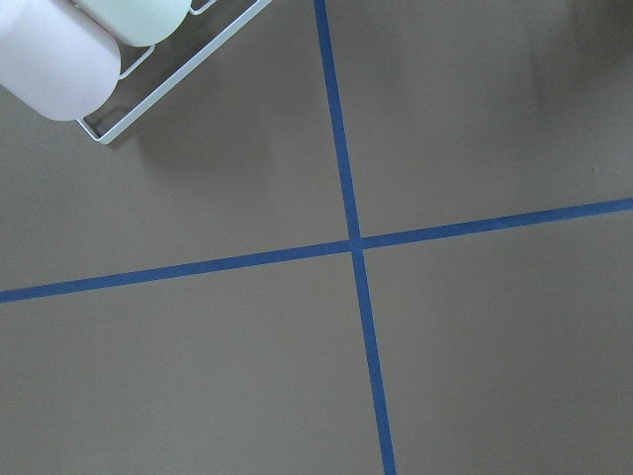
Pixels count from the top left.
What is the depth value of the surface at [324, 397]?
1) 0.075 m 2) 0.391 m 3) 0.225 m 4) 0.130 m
2) 0.391 m
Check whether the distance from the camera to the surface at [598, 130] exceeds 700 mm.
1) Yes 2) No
2) No
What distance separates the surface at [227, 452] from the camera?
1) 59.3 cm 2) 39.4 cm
2) 39.4 cm
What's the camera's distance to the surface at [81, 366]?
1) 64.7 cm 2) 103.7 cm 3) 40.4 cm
3) 40.4 cm
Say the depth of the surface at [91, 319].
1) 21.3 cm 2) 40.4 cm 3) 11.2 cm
2) 40.4 cm
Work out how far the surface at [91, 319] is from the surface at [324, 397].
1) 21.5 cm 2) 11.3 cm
1) 21.5 cm
